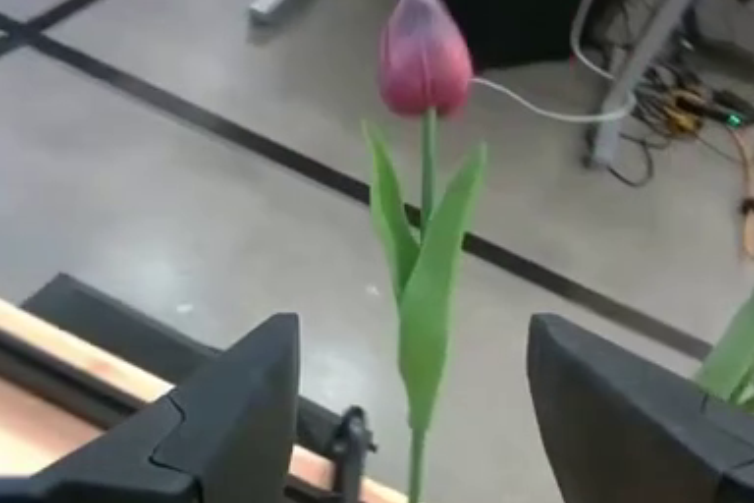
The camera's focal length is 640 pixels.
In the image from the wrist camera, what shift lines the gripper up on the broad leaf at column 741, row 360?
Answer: Jog 92 mm to the right and 37 mm down.
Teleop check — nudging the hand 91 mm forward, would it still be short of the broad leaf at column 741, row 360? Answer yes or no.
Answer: no
